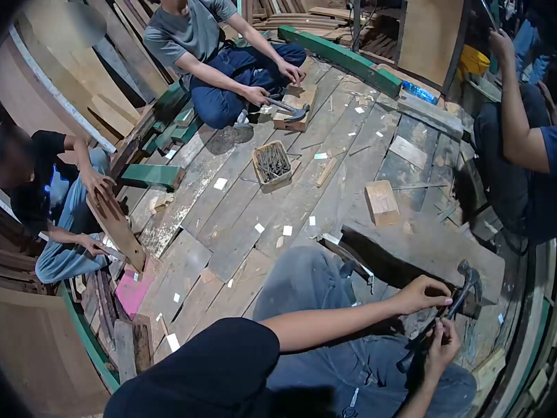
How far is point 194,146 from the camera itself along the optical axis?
3.299 ft

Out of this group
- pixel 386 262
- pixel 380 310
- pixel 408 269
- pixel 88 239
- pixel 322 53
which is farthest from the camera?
pixel 322 53

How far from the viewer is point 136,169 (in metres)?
1.02

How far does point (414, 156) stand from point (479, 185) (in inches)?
14.02

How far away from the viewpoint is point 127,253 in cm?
69.4

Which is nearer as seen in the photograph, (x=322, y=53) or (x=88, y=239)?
(x=88, y=239)

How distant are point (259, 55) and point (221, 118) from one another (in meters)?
0.48

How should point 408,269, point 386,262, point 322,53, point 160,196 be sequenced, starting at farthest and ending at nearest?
1. point 322,53
2. point 160,196
3. point 386,262
4. point 408,269

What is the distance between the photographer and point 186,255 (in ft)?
2.46

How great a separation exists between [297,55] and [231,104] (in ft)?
1.59

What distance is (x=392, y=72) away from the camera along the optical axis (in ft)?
3.10

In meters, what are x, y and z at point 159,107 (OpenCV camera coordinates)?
(-0.724, -0.609, 1.036)

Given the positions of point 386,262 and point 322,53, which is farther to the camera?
point 322,53

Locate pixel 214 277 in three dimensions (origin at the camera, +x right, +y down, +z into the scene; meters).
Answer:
(-0.220, 0.235, 0.680)

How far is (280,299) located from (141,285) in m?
0.72

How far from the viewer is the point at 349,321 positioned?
0.31 metres

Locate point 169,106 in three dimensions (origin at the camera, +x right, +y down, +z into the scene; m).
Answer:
(-0.650, -0.600, 1.037)

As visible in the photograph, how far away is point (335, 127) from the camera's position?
0.86 meters

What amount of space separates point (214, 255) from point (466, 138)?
4.181 ft

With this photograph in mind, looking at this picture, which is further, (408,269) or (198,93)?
(198,93)

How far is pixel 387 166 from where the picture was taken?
0.73 metres

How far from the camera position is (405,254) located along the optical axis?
0.46 metres

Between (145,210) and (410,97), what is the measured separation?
4.594ft
